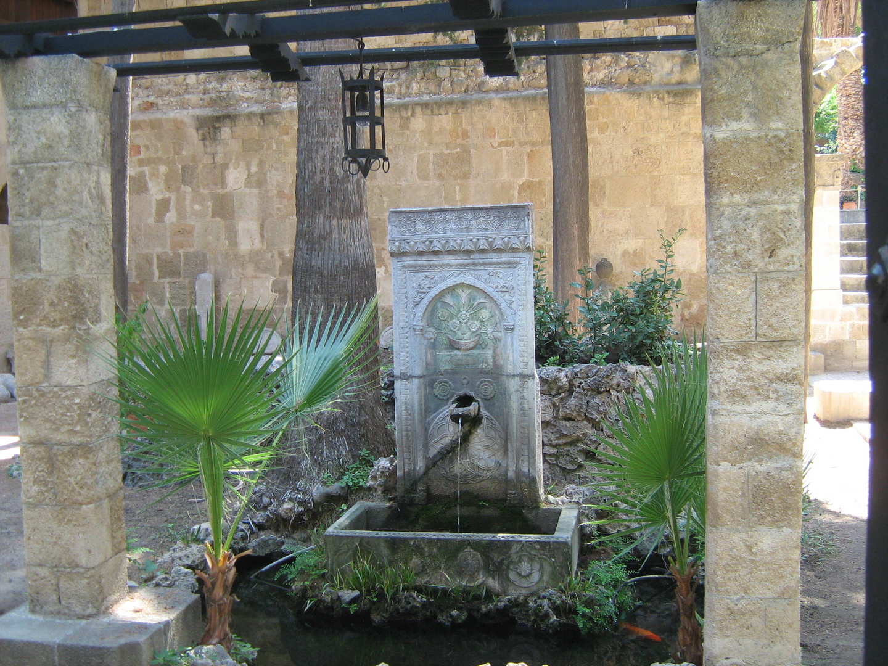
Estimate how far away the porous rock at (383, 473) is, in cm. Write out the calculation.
Opposite edges: (381, 457), (381, 493)
Real size ≈ 23.4 cm
Apparent size = 493 - 457 = 36 px
Focal length ≈ 800 px
Distance from the camera = focal length · real size / apparent size = 800 · 23.4 / 36 = 520.0 cm
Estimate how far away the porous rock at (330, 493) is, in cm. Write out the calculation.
Opposite edges: (311, 493), (348, 493)
Real size ≈ 24.3 cm
Apparent size = 348 - 311 = 37 px
Distance from the camera = focal length · real size / apparent size = 800 · 24.3 / 37 = 525.4 cm
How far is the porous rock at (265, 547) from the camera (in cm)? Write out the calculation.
Opposite edges: (250, 545), (284, 544)
Real size ≈ 21.6 cm
Apparent size = √((284 - 250)² + (545 - 544)²) = 34 px
Distance from the camera = focal length · real size / apparent size = 800 · 21.6 / 34 = 508.2 cm
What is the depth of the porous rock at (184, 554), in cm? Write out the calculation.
Opposite edges: (157, 560), (205, 559)
Real size ≈ 26.9 cm
Apparent size = √((205 - 157)² + (560 - 559)²) = 48 px
Distance from the camera = focal length · real size / apparent size = 800 · 26.9 / 48 = 448.3 cm
